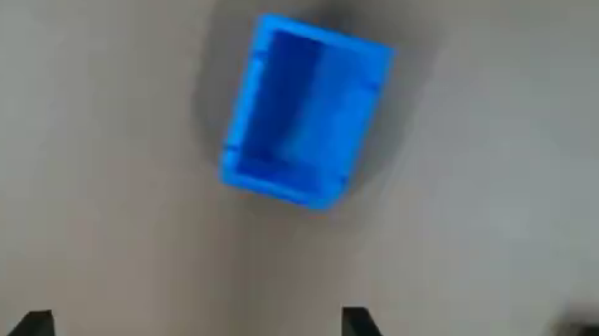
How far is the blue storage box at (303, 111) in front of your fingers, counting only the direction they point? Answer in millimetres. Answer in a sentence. Looking down the gripper's axis, the fingertips are behind the blue storage box at (303, 111) by 355 millimetres.
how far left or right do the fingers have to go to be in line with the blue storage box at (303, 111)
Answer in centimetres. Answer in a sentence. Compared with the fingertips, the blue storage box at (303, 111) sits off to the side by 8.4 centimetres right.
